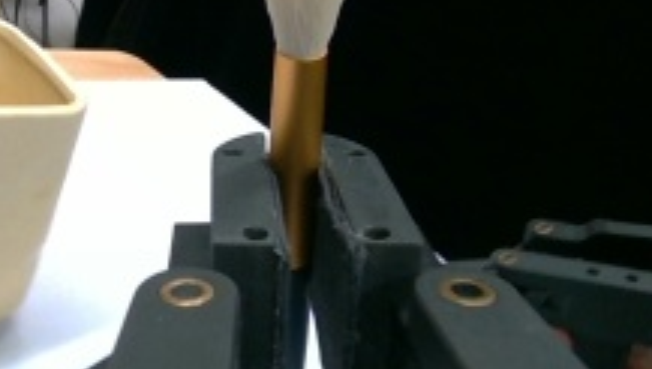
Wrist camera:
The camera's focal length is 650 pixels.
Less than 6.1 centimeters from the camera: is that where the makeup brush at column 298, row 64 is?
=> no
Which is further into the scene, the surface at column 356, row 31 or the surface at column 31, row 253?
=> the surface at column 356, row 31
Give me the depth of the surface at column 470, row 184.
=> 124.1 centimeters
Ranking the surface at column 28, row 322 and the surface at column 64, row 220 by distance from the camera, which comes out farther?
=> the surface at column 64, row 220
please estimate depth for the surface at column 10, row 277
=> 24.4 centimeters
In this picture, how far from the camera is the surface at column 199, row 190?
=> 43.5 centimeters
